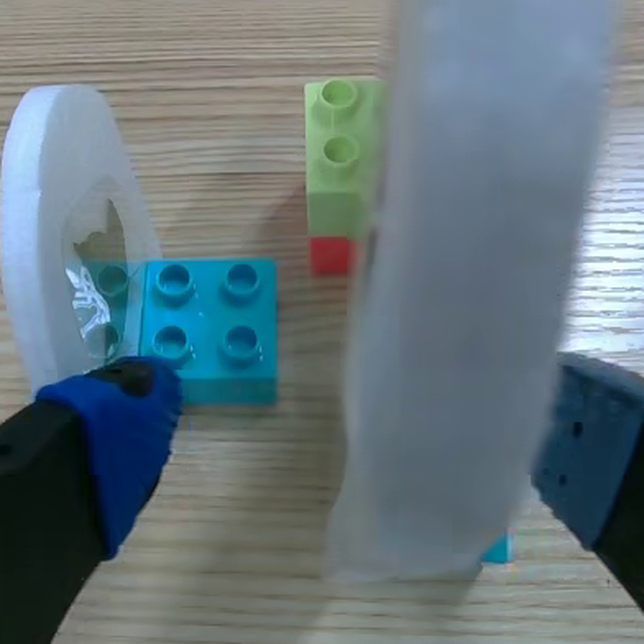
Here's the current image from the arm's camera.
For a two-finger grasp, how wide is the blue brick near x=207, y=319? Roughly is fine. For the blue brick near x=207, y=319, the width is 0.03 meters.
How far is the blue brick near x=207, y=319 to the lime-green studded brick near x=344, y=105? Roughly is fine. From the blue brick near x=207, y=319 to the lime-green studded brick near x=344, y=105 it is 0.06 meters.
